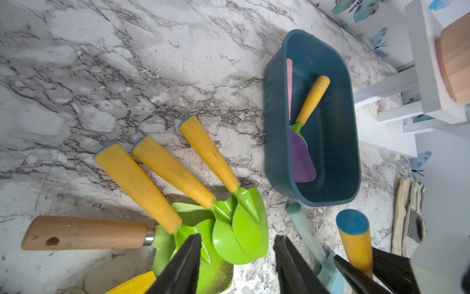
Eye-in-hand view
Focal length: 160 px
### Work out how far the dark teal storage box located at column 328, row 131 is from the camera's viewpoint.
32.0cm

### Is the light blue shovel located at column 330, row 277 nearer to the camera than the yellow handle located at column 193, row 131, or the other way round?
The yellow handle

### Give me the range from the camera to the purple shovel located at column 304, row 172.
26.9cm

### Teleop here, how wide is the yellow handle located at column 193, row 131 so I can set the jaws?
2.2cm

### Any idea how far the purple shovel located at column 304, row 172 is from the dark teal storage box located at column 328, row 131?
10.9cm

